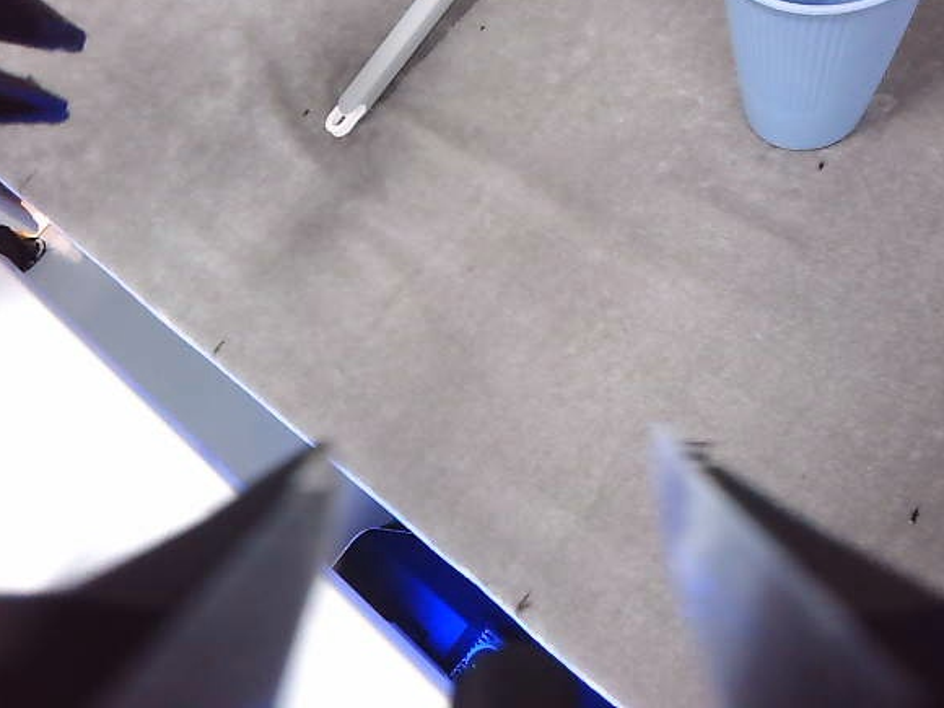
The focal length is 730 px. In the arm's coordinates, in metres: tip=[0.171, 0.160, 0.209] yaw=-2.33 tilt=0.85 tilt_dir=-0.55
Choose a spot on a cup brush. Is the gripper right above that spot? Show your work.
Cup brush: at (417, 26)
Going straight down, the gripper lands at: (608, 584)
Gap right in the picture ≈ -0.097 m
Gap up in the picture ≈ 0.323 m
Picture right, in the arm's axes = (cos(yaw), sin(yaw)) = (cos(-2.33), sin(-2.33)) = (-0.688, -0.725)
Picture up, in the arm's axes = (-sin(yaw), cos(yaw)) = (0.725, -0.688)
Move = gap right × picture right + gap up × picture up = -0.097 × (-0.688, -0.725) + 0.323 × (0.725, -0.688) = (0.301, -0.152) m
Target = tip + move = (0.171, 0.160) + (0.301, -0.152) = (0.472, 0.008) m
Distance to move = √(0.301² + (-0.152)²) = 0.337 m
Lined up (within 0.02 m)? 0.337 ≥ 0.02, so no
